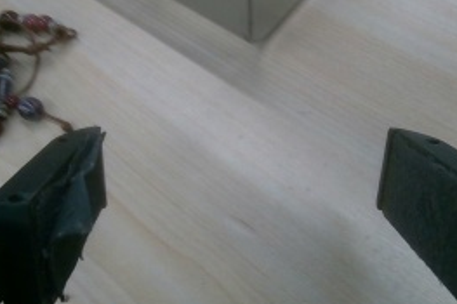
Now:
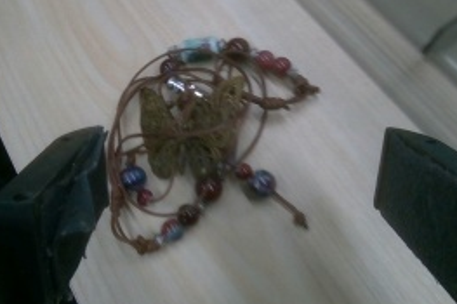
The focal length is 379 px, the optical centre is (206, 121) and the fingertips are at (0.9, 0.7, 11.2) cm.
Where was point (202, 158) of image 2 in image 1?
out of view
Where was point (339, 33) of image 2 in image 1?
out of view
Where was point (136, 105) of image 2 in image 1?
out of view
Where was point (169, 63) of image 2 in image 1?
out of view
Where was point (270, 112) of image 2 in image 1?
[39, 57]
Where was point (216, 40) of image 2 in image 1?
out of view
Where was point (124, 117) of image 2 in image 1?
out of view
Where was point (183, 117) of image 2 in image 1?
out of view
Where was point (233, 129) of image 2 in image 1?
[0, 74]
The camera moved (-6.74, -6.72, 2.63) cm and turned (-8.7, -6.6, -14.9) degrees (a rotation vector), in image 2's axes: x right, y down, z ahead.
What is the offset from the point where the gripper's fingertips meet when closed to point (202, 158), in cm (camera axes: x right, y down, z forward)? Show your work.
Same point in image 1: out of view, so can't triangulate
Estimated depth: about 13.3 cm
Right of the camera = (x - centre x) * depth / focal length = (202 - 206) * 13.3 / 379 = -0.1 cm
Down from the camera = (y - centre y) * depth / focal length = (158 - 121) * 13.3 / 379 = 1.3 cm
Offset = (right, down, depth) - fingertips = (-0.1, 1.3, 13.3) - (0.9, 0.7, 11.2) = (-1.0, 0.6, 2.1) cm
Between the fingers? no
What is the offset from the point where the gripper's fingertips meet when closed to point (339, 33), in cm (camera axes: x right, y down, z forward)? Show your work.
Same point in image 1: out of view, so can't triangulate
Estimated depth: about 15.5 cm
Right of the camera = (x - centre x) * depth / focal length = (339 - 206) * 15.5 / 379 = 5.4 cm
Down from the camera = (y - centre y) * depth / focal length = (33 - 121) * 15.5 / 379 = -3.6 cm
Offset = (right, down, depth) - fingertips = (5.4, -3.6, 15.5) - (0.9, 0.7, 11.2) = (4.5, -4.3, 4.3) cm
Between the fingers? no
